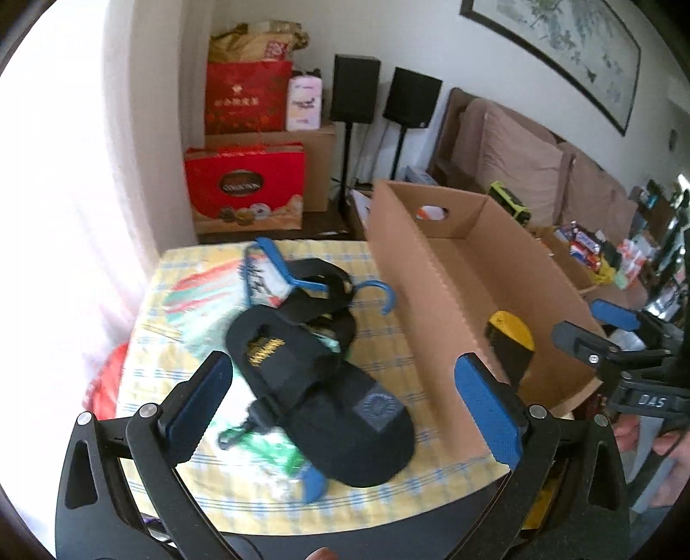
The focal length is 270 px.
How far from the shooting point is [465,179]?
0.90 meters

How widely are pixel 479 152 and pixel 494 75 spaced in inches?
18.42

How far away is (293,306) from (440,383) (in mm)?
169

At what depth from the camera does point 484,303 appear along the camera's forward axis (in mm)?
386

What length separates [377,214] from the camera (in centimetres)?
40.5

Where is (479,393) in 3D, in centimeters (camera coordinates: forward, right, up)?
(8.1, 5.0, -4.2)

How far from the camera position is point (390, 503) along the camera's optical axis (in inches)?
7.16

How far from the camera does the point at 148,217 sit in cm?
35.5

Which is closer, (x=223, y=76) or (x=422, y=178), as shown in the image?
(x=223, y=76)

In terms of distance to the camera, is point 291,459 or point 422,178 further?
point 422,178

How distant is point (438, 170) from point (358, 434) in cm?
110.7

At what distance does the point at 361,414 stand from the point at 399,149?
40.37 inches

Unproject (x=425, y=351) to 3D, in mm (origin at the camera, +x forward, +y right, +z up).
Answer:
(278, 92, -81)

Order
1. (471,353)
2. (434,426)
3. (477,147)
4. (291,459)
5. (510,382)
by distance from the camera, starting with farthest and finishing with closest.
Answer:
(477,147) → (510,382) → (434,426) → (291,459) → (471,353)

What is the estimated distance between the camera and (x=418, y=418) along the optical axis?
252 mm

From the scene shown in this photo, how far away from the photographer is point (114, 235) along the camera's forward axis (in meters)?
0.30

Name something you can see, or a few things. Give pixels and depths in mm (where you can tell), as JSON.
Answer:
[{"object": "blue hanger", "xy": [276, 263]}, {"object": "open cardboard box", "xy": [431, 276], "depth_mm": 263}, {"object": "yellow checked tablecloth", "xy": [388, 358], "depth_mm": 305}, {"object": "black sandal", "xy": [337, 405], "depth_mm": 211}]

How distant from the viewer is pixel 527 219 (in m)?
0.58
